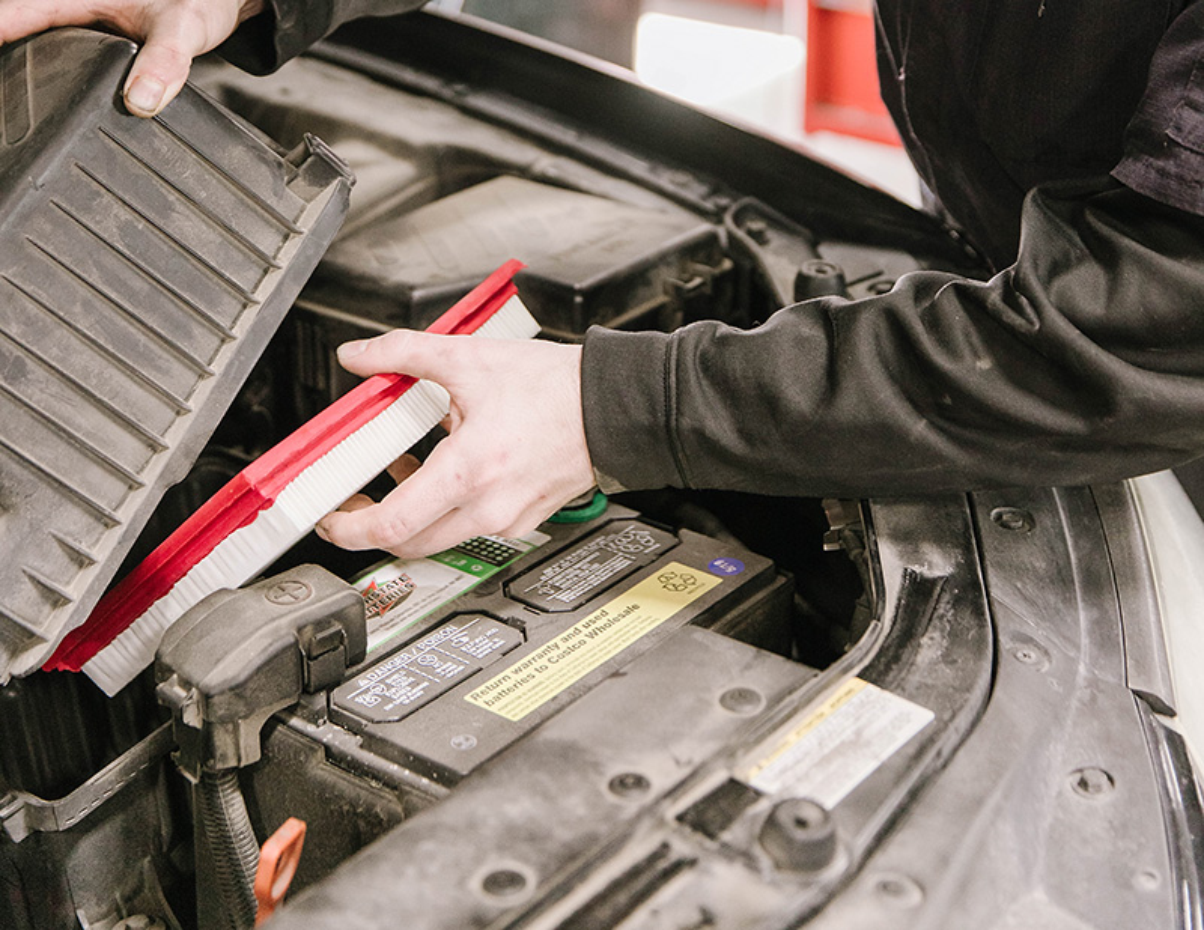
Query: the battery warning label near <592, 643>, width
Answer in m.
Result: 0.024 meters
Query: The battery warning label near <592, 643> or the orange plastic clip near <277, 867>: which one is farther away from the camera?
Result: The battery warning label
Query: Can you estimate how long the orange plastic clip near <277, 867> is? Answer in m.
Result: 0.051 meters
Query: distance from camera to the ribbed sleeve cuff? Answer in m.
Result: 1.030 meters
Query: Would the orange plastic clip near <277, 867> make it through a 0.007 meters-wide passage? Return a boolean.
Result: False
